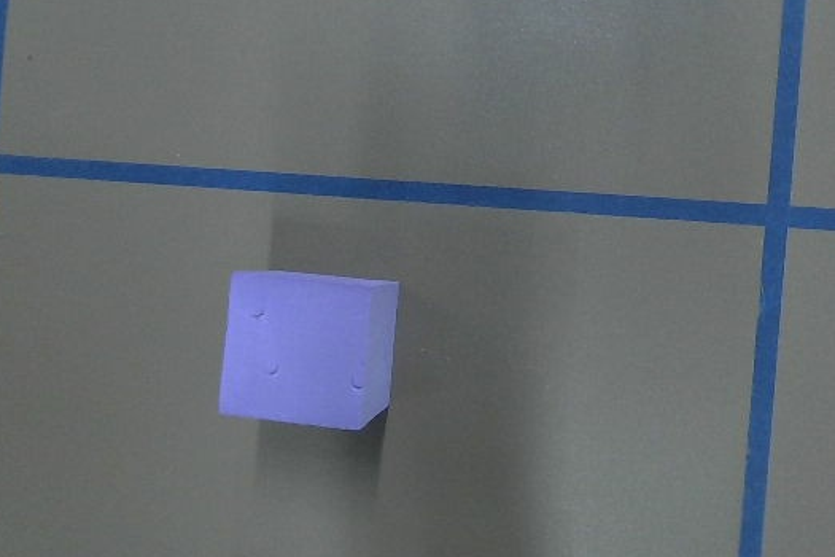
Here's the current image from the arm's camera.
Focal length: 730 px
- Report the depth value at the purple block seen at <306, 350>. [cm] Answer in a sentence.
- From the lens, the purple block seen at <306, 350> is about 30.2 cm away.
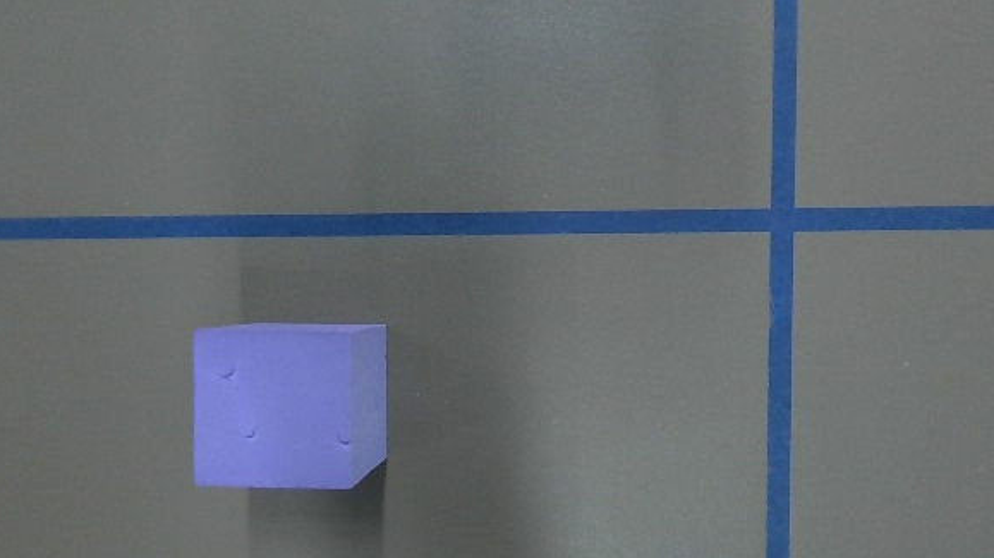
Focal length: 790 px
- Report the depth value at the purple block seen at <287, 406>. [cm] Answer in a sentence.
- From the lens, the purple block seen at <287, 406> is about 29.8 cm away.
